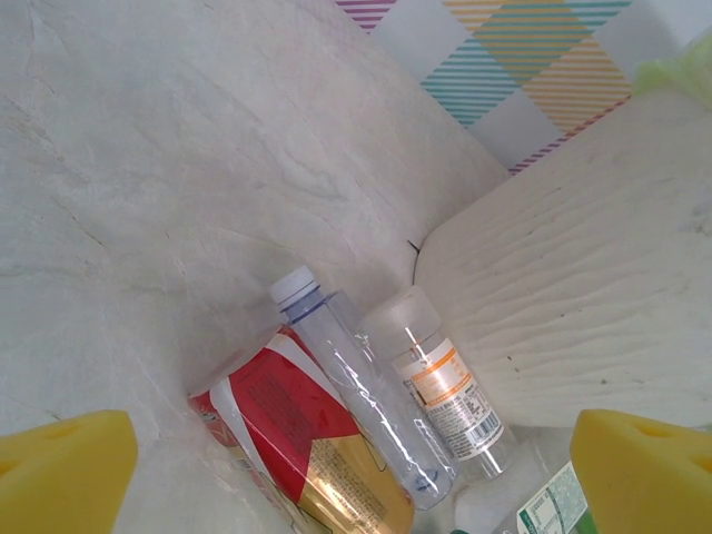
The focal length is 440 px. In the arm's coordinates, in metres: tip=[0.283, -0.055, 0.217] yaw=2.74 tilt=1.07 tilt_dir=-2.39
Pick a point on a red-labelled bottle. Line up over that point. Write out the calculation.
Red-labelled bottle: pixel (290, 435)
Going straight down, the gripper lands at: (132, 468)
Error right in the picture ≈ 0.059 m
Error up in the picture ≈ 0.014 m
Picture right, in the arm's axes = (cos(yaw), sin(yaw)) = (cos(2.74), sin(2.74)) = (-0.920, 0.391)
Picture up, in the arm's axes = (-sin(yaw), cos(yaw)) = (-0.391, -0.920)
Move = error right × picture right + error up × picture up = 0.059 × (-0.920, 0.391) + 0.014 × (-0.391, -0.920) = (-0.060, 0.010) m
Target = tip + move = (0.283, -0.055) + (-0.060, 0.010) = (0.223, -0.045) m
Distance to move = √((-0.060)² + 0.010²) = 0.061 m
Lined up before the move (within 0.02 m)? 0.061 ≥ 0.02, so no
